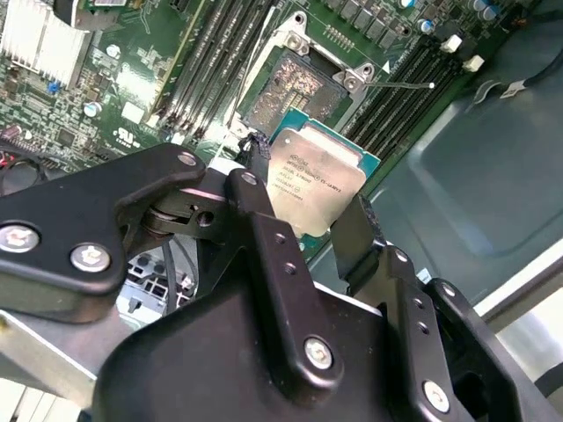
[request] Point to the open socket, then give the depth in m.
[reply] (x=295, y=88), 0.24 m
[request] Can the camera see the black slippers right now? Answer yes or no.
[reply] no
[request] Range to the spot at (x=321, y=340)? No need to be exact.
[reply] 0.07 m
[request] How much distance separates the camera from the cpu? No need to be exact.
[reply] 0.15 m
